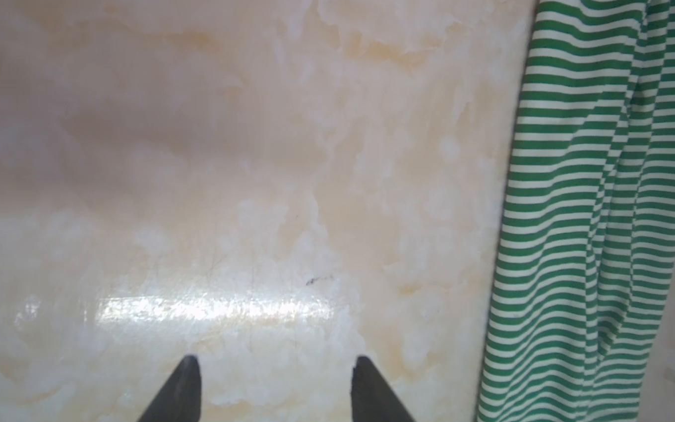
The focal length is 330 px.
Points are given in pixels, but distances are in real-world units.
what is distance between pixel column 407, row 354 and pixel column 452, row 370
Just about 0.048 meters.
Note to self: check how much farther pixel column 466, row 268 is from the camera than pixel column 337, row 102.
Roughly 0.077 meters farther from the camera.
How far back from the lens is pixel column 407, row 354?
Estimated at 0.241 meters.
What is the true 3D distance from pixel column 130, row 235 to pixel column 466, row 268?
roughly 0.211 meters
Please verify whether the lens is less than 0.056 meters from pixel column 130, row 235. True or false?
false
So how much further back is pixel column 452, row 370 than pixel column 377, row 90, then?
0.087 meters behind.
